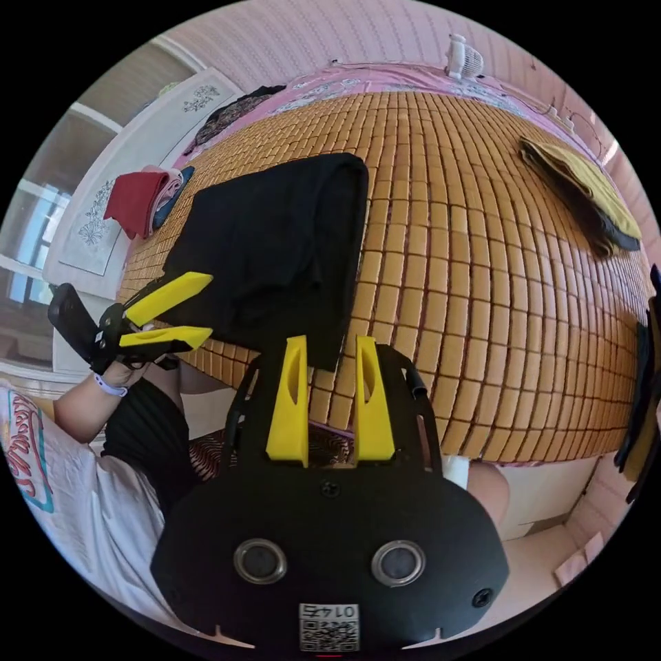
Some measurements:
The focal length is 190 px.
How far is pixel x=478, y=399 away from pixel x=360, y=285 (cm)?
Approximately 14.9 centimeters

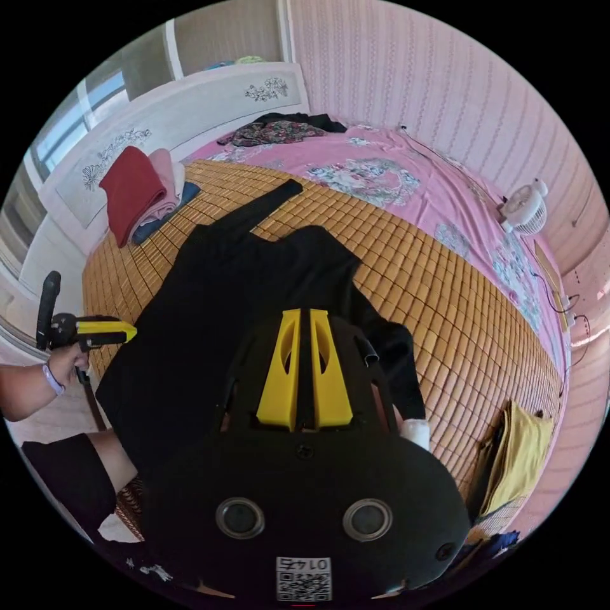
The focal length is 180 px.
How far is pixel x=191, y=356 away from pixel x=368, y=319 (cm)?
Approximately 26.8 centimeters

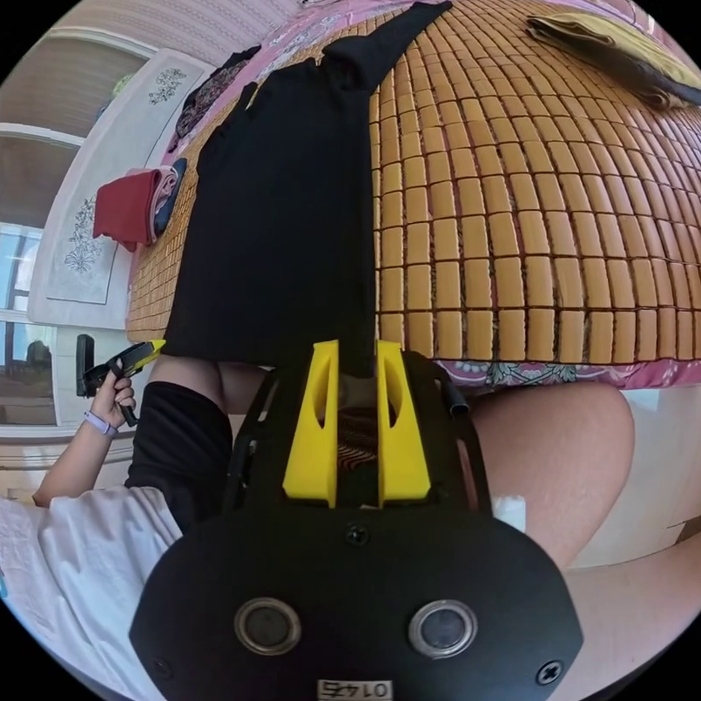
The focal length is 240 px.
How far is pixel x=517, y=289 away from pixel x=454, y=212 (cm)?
Approximately 7.5 centimeters

